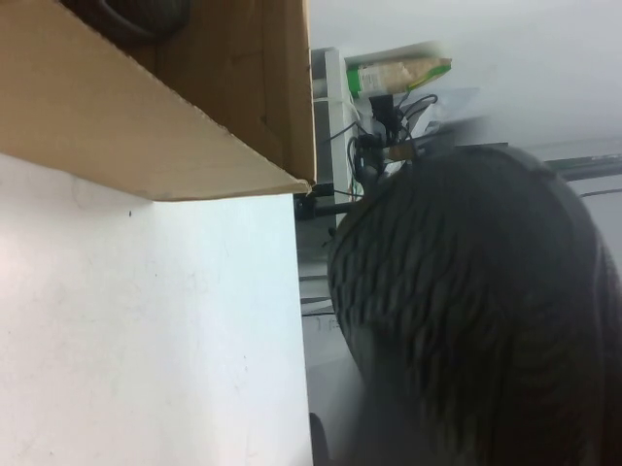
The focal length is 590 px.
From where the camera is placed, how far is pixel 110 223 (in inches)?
15.54

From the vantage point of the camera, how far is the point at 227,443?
1.787 feet

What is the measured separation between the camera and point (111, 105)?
0.231 metres

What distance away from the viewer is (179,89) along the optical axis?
45.5cm

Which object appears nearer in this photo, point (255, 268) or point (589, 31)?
point (255, 268)

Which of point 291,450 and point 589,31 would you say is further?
point 589,31

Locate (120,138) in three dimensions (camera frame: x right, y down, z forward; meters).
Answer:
(-0.088, -0.051, 0.277)

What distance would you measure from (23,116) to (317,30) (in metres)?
1.136

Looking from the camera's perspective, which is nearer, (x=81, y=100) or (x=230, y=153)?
(x=81, y=100)

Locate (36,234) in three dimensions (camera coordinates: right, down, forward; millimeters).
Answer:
(-149, -7, 326)

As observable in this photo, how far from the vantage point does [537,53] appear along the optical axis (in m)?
1.536

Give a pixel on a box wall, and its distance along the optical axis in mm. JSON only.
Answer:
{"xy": [147, 127], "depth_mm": 260}

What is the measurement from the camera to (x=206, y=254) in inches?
21.00

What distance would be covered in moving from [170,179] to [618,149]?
2704 millimetres

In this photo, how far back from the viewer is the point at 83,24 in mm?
168

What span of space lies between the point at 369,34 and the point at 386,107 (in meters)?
0.348

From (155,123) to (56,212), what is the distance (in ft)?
0.407

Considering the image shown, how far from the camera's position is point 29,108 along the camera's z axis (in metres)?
0.234
